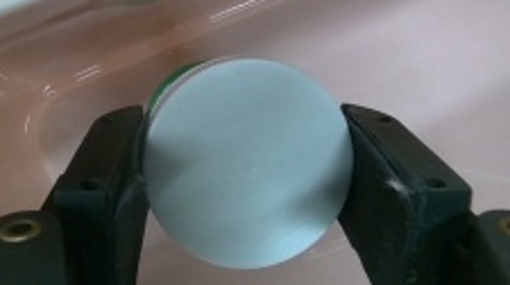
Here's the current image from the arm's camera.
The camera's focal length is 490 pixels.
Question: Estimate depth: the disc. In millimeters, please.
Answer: About 84 mm

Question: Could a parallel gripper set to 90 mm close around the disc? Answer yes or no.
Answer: Yes

